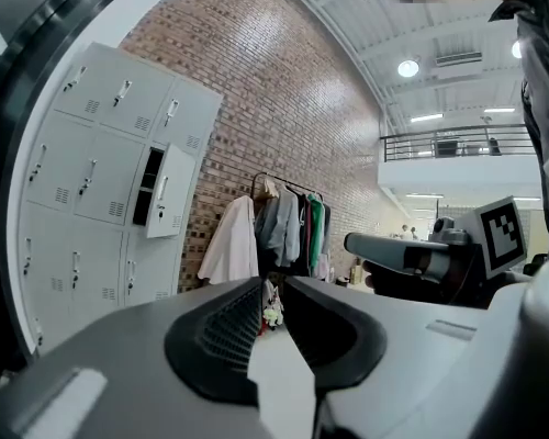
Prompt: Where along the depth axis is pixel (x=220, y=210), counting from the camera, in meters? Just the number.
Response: 1.422

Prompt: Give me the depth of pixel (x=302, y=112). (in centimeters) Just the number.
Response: 194.0

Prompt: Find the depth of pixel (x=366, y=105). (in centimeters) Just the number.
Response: 350.5

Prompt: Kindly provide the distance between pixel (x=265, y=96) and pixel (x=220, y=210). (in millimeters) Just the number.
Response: 1345

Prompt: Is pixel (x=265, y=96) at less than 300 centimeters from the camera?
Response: Yes

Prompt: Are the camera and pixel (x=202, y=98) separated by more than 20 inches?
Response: Yes

